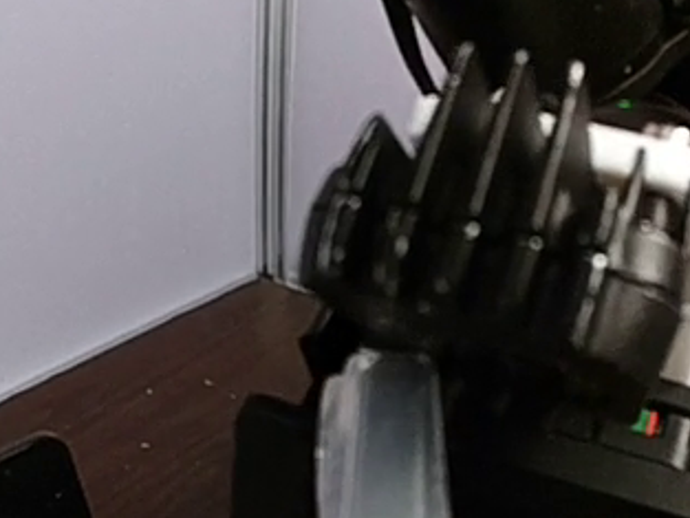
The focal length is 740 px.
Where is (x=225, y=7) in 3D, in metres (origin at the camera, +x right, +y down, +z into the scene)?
(-0.140, -0.296, 0.835)

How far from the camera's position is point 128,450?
0.568 metres

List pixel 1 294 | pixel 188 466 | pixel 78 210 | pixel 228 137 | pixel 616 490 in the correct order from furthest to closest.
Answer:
pixel 228 137 → pixel 78 210 → pixel 1 294 → pixel 188 466 → pixel 616 490

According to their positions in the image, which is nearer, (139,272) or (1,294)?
(1,294)

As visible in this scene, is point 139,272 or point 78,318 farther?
point 139,272

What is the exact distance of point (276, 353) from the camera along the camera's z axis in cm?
70.7

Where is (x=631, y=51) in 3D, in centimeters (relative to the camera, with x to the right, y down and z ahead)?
(6.5, -4.8, 15.7)

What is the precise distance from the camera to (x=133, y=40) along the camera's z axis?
744mm

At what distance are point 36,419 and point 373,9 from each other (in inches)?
21.81

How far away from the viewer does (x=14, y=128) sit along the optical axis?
0.655 metres

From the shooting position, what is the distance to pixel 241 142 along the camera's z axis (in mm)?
915

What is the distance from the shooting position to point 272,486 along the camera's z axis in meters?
0.124

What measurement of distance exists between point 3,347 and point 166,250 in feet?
0.759

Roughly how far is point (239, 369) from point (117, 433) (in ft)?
0.448

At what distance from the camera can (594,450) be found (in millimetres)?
110

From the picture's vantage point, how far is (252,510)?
0.125 m

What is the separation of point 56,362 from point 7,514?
522 mm

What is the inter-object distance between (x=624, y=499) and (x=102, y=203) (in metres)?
0.732

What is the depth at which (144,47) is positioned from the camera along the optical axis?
29.82 inches

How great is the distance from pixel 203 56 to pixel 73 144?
198 mm

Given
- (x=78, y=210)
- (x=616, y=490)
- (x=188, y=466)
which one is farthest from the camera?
(x=78, y=210)

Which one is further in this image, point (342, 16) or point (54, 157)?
point (342, 16)

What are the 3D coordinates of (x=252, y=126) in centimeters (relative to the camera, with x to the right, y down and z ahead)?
(-11.6, -16.7, 92.0)
